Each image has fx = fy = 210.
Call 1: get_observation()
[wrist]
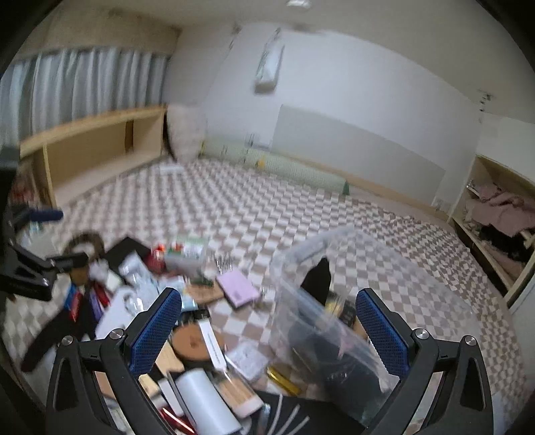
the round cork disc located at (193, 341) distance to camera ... 0.305 m
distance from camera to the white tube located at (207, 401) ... 0.207 m
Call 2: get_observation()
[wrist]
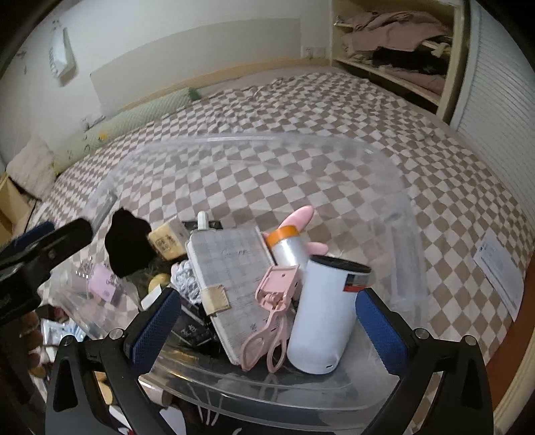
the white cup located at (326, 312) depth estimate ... 0.175 m
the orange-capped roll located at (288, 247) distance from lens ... 0.248 m
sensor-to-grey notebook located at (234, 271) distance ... 0.218 m
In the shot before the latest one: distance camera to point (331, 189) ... 1.099 m
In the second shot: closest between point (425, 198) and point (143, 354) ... point (143, 354)
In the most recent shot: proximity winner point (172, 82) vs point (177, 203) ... point (177, 203)
